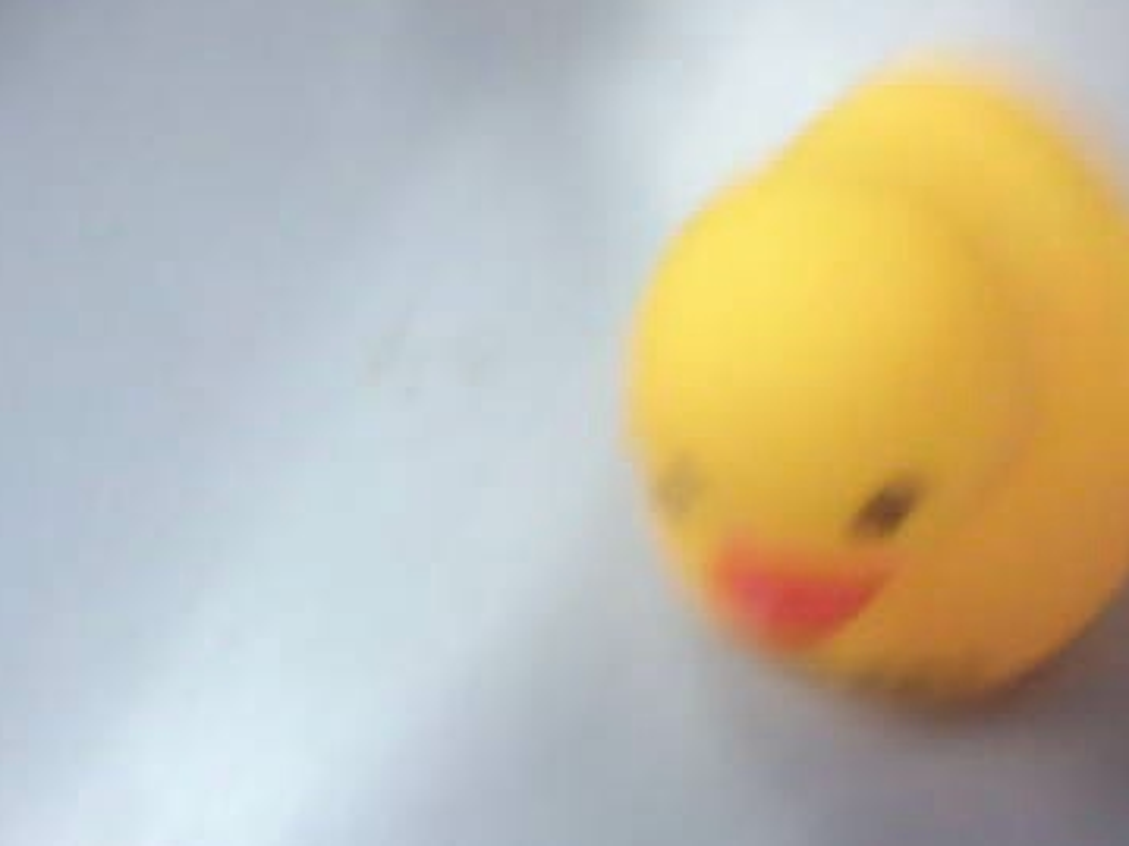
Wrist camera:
Seen from the camera, the yellow duck lies at a depth of 9.1 centimetres.
A gripper closing on the yellow duck needs an opening of about 4.6 centimetres.
